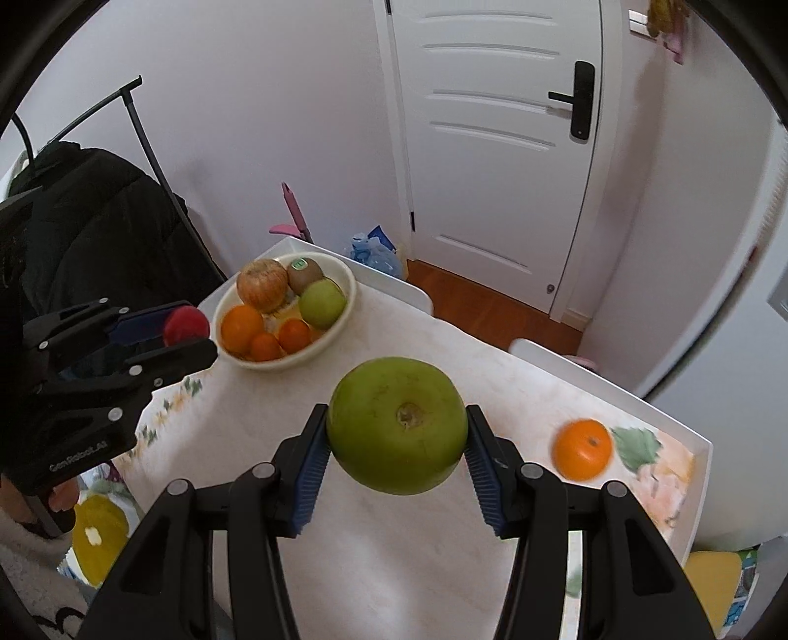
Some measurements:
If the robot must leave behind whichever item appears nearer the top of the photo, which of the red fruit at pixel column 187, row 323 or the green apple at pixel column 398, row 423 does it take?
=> the green apple
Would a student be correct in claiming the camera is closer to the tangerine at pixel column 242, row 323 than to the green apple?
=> no
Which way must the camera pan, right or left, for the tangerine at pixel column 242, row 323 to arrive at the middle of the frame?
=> left
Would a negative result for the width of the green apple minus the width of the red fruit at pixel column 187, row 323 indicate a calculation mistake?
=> yes
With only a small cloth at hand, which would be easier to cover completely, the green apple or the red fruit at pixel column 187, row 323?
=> the red fruit
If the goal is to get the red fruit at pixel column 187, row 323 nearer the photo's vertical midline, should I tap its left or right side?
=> left
